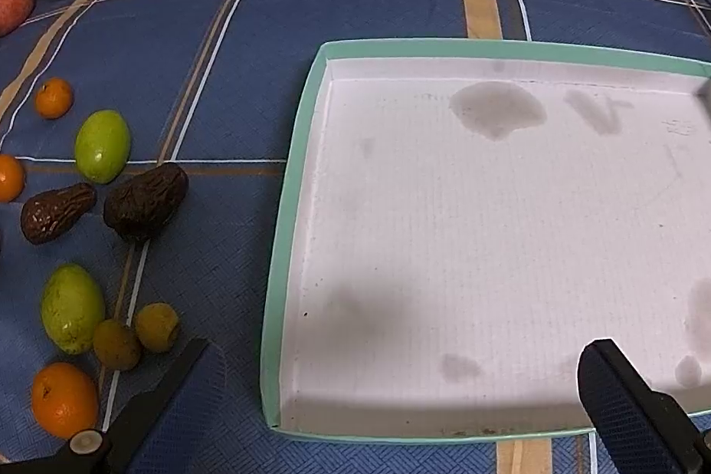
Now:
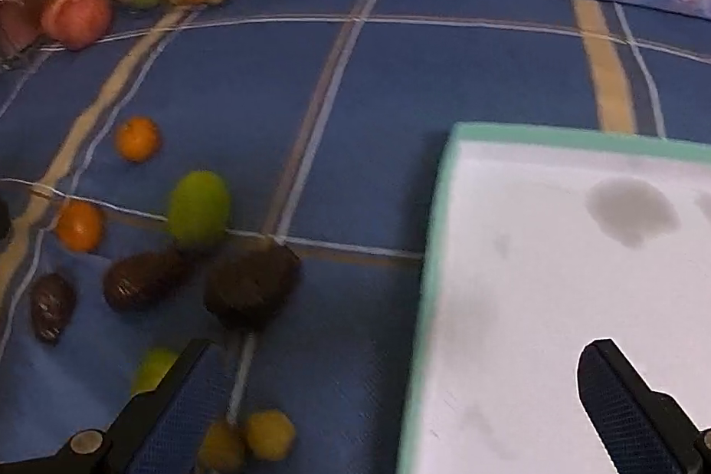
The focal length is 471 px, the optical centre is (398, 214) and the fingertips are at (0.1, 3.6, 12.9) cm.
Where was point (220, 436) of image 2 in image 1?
[115, 334]
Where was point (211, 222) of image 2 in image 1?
[113, 155]
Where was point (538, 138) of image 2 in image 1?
[398, 50]
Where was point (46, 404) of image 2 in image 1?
out of view
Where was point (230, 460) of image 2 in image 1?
[125, 357]
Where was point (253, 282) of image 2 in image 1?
[145, 198]
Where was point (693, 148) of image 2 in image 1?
[558, 48]
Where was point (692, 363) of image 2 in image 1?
[568, 243]
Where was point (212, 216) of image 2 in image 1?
[113, 150]
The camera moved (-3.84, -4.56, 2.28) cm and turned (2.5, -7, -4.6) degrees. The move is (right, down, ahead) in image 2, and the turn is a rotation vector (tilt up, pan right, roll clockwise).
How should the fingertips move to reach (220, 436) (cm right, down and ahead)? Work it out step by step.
Same point in image 1: (115, 334)
Lens distortion: too large to triangulate
Estimated depth ≈ 18.9 cm
Right of the camera ≈ -8.2 cm
Down from the camera ≈ 10.3 cm
From the fingertips = (right, down, depth) − fingertips = (-8.2, 10.3, 18.9) − (0.1, 3.6, 12.9) = (-8.3, 6.7, 6.0) cm
Between the fingers? no
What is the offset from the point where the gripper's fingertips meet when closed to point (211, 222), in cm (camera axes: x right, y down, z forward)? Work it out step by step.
Same point in image 1: (113, 155)
Lens distortion: too large to triangulate
Estimated depth ≈ 25.5 cm
Right of the camera ≈ -10.7 cm
Down from the camera ≈ 0.4 cm
From the fingertips = (right, down, depth) − fingertips = (-10.7, 0.4, 25.5) − (0.1, 3.6, 12.9) = (-10.8, -3.2, 12.6) cm
Between the fingers? no
